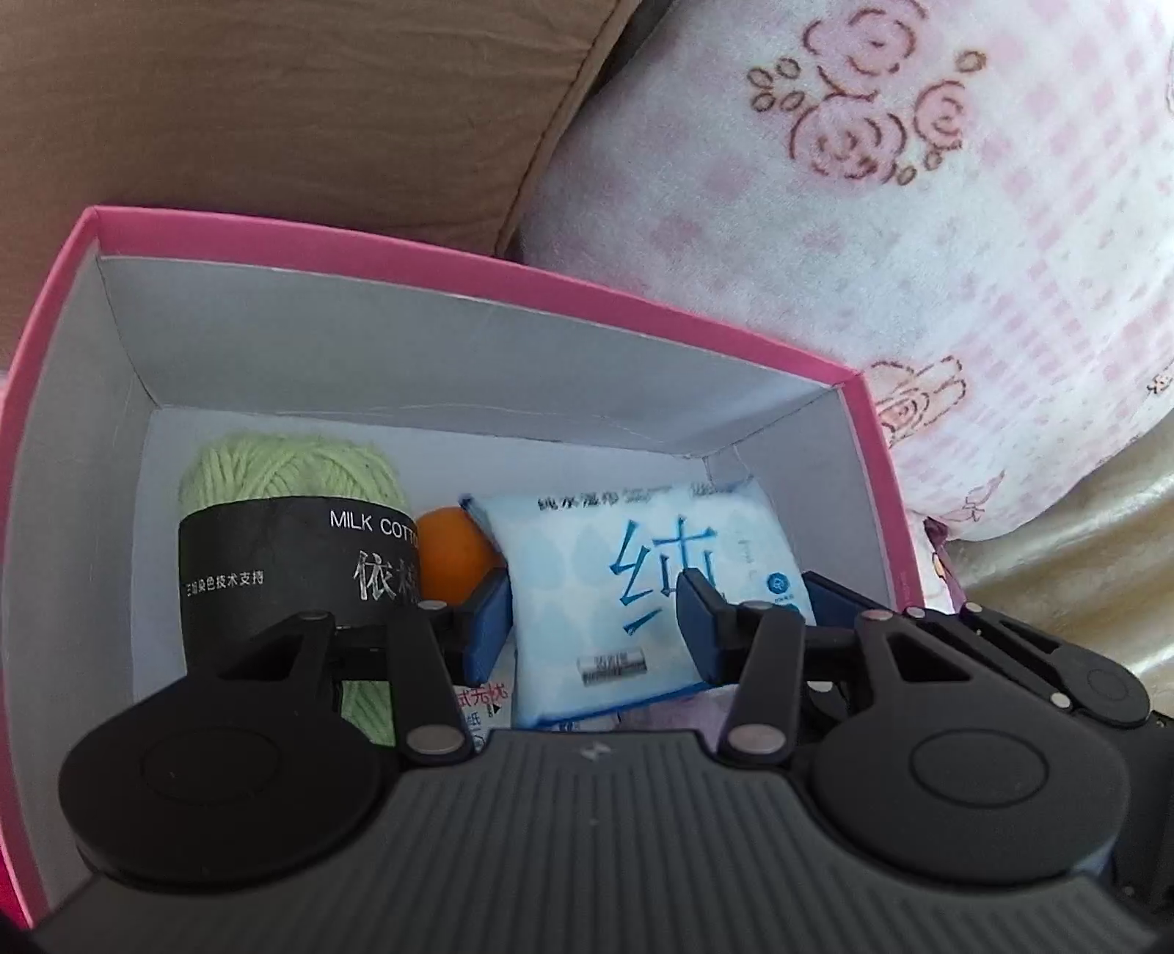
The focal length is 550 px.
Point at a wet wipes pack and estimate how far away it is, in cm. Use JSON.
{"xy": [646, 588], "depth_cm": 15.1}
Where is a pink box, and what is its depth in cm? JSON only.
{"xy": [470, 268], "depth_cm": 13.5}
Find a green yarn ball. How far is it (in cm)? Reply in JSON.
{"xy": [287, 485], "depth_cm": 12.5}
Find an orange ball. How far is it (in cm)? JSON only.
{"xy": [452, 555], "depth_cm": 17.5}
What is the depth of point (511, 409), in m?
0.22
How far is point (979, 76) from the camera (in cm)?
11.1
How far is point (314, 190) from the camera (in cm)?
11.4
